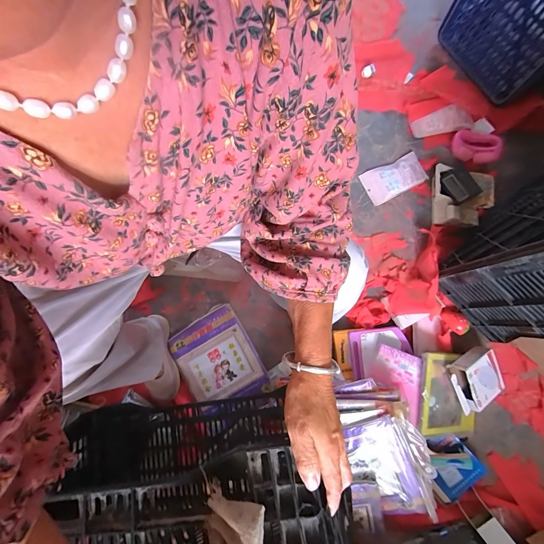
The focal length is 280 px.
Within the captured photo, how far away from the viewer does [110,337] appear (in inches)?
18.30

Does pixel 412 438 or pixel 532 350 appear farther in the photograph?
pixel 532 350

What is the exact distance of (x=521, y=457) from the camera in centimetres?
78.4

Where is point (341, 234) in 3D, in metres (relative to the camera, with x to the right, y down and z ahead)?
(0.079, -0.043, 0.318)

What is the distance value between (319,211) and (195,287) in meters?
0.602

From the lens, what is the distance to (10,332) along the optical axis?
0.223 metres

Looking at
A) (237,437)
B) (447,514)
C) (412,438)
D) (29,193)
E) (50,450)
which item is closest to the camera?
(29,193)

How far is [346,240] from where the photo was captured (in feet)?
1.062

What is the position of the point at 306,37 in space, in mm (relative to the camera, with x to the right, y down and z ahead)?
(20, -134, 159)

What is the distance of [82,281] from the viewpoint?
0.891 feet

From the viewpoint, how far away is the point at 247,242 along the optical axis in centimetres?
37.1

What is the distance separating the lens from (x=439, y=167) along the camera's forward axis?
79.9 cm

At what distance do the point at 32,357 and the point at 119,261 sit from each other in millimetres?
111

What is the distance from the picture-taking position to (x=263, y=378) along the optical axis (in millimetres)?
754

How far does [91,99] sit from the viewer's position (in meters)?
0.142

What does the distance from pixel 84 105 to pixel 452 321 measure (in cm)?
89.1

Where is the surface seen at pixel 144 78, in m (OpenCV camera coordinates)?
(-0.068, -0.103, 0.148)

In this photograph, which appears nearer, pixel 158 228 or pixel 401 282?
pixel 158 228

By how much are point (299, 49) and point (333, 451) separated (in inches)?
12.37

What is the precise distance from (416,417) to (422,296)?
0.306 metres

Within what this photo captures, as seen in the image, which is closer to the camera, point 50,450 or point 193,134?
point 193,134

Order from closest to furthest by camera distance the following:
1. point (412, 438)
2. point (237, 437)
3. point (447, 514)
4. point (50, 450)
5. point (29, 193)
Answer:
point (29, 193)
point (50, 450)
point (412, 438)
point (237, 437)
point (447, 514)

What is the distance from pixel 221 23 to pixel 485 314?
853mm
